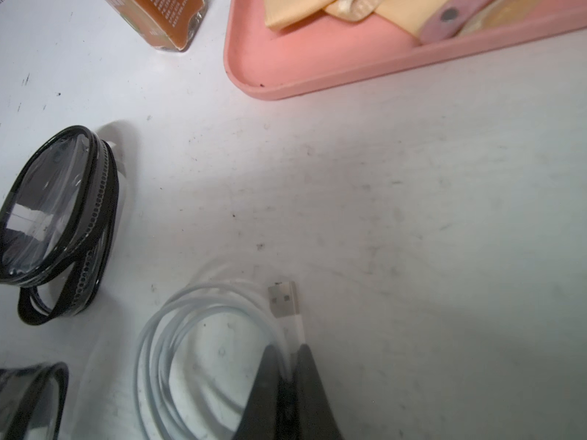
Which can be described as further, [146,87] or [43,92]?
[43,92]

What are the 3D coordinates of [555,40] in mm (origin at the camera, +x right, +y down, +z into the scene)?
(98, -62, 94)

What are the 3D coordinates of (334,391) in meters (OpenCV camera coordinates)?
(0.016, 0.061, 0.095)

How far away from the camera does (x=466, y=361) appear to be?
83mm

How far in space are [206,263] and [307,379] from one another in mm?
77

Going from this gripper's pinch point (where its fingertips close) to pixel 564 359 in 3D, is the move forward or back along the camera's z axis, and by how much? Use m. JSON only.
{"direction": "back", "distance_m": 0.020}

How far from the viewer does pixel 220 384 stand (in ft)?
0.367

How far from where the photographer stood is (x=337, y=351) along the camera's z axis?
9.8 centimetres

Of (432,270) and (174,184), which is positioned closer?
(432,270)

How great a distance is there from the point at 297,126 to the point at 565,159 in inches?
4.03

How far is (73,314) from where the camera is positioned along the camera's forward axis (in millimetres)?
154

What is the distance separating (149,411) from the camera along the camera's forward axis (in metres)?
0.120

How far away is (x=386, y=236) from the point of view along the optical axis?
10.1cm

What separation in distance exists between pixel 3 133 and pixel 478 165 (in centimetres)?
45.2

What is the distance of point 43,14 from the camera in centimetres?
31.7

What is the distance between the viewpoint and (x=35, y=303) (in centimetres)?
15.8

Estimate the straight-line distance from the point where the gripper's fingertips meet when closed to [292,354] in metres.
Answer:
0.008

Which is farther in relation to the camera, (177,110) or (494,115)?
(177,110)

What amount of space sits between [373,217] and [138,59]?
22.7cm

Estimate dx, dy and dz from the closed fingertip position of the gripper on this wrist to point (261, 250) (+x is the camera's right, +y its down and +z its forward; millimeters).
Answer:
(-13, -36, 23)

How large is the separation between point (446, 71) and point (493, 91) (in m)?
0.020

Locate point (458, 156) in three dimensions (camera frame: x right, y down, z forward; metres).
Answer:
(0.064, -0.023, 0.097)

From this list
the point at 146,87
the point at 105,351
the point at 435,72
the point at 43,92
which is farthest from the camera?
the point at 43,92

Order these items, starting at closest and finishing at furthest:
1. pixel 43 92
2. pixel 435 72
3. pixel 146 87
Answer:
pixel 435 72, pixel 146 87, pixel 43 92

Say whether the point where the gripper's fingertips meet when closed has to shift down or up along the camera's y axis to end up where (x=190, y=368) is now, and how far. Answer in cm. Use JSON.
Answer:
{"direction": "down", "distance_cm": 1.8}

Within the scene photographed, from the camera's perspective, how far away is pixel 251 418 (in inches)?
2.46

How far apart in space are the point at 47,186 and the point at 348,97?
20.1 centimetres
